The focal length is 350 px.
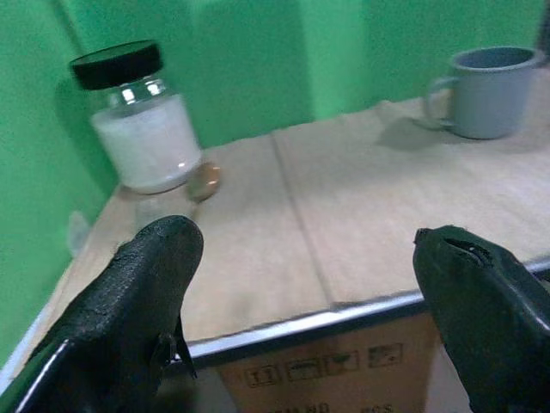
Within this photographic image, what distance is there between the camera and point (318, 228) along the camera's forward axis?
32.3 centimetres

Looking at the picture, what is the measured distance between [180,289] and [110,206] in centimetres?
36.6

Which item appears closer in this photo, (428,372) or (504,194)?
(504,194)

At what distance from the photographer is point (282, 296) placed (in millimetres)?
266

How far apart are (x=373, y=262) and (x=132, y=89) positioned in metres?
0.297

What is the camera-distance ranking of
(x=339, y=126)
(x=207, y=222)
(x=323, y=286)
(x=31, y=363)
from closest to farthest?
(x=31, y=363) < (x=323, y=286) < (x=207, y=222) < (x=339, y=126)

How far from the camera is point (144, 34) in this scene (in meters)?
0.430

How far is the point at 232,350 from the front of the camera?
0.240 meters

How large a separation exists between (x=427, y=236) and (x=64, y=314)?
0.085 metres

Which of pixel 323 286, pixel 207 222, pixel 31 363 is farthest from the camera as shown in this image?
pixel 207 222

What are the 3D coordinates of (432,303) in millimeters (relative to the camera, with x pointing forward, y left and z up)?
(91, -40, -25)

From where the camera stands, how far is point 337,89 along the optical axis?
0.495 m

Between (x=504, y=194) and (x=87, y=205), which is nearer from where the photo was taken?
(x=504, y=194)

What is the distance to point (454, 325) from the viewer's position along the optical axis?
8.0cm

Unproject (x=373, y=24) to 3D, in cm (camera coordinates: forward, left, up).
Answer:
(45.3, -12.5, 23.7)

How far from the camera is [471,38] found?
476 millimetres

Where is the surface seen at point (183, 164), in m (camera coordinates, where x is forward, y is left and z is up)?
(0.426, 0.114, 0.052)

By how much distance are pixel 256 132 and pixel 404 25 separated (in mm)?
242

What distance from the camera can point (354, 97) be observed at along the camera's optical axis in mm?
504

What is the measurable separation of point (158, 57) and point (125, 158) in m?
0.118

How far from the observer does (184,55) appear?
0.447 m

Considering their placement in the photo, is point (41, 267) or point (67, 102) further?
point (67, 102)

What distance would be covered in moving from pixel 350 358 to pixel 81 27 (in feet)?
1.754
